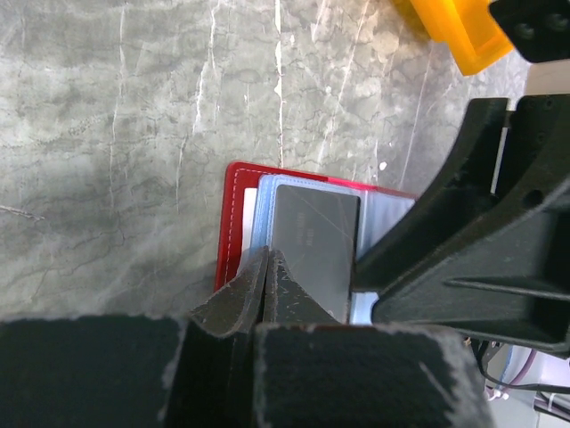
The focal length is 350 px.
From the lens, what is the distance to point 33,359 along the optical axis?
0.031 meters

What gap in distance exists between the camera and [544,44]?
0.539 ft

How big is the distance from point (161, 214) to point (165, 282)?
2.6cm

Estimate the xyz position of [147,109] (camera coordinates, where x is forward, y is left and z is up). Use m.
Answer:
(0.119, 0.047, 0.037)

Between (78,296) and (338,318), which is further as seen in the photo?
(338,318)

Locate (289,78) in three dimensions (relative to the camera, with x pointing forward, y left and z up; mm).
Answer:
(159, -2, 63)

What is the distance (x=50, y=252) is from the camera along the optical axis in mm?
105

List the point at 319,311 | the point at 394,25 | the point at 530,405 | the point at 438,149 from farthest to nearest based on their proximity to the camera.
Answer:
the point at 530,405 → the point at 438,149 → the point at 394,25 → the point at 319,311

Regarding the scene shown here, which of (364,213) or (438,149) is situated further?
(438,149)

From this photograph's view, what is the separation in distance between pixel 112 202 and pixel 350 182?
12.5 centimetres

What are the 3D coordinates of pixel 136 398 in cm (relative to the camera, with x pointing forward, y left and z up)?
(3.0, 1.3, -1.6)

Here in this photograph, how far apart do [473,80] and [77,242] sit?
0.319 m

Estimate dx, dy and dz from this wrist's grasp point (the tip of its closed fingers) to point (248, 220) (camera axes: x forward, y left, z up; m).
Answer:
(0.000, 0.009, 0.016)

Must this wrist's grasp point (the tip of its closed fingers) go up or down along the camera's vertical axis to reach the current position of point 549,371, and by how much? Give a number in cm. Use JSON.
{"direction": "down", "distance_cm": 25.9}

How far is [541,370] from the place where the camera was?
1.996 ft

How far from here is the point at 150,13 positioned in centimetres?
11.6

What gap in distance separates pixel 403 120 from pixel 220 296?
0.606 ft

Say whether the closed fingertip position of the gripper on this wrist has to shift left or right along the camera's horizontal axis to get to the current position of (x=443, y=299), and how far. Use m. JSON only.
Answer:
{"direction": "right", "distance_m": 0.073}

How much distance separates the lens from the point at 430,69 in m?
0.244

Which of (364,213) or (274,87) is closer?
(274,87)

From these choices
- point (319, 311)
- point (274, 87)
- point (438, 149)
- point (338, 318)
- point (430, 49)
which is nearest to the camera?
point (319, 311)

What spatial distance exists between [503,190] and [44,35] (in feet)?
0.658

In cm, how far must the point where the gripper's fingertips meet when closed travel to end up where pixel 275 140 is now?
5.3

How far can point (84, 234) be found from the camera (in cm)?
11.0

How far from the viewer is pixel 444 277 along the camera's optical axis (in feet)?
0.465

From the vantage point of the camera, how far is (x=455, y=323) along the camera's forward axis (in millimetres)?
148
